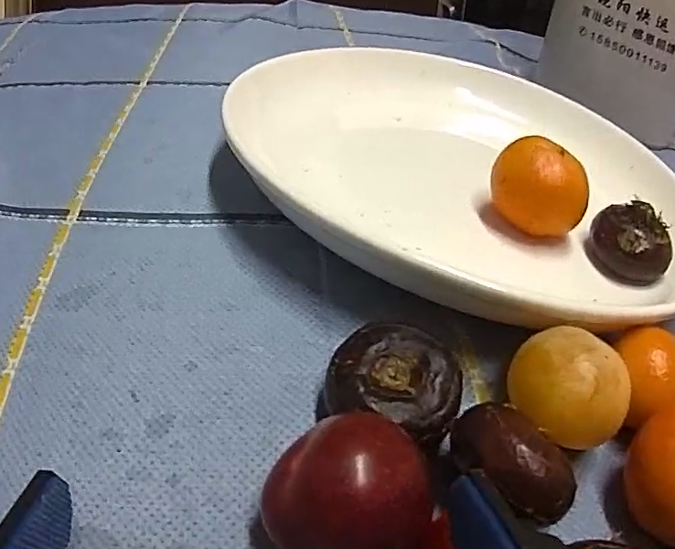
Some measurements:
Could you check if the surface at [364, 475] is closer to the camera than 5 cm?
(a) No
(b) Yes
(a) No
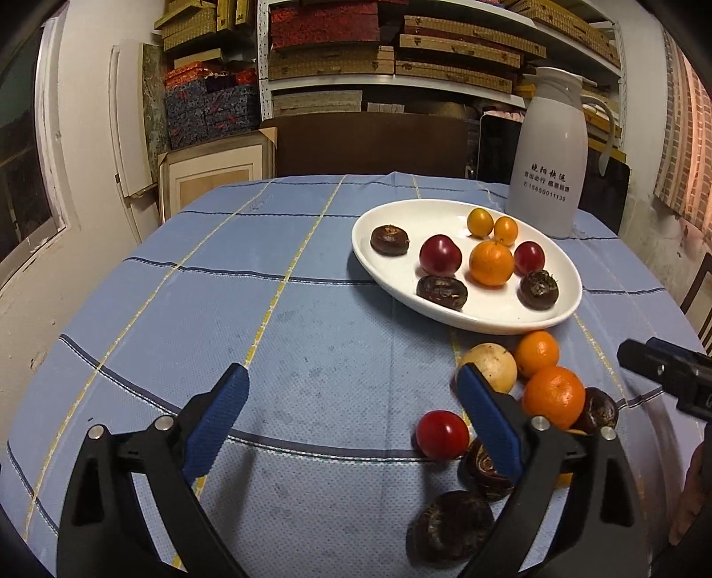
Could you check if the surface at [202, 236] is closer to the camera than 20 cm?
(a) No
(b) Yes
(a) No
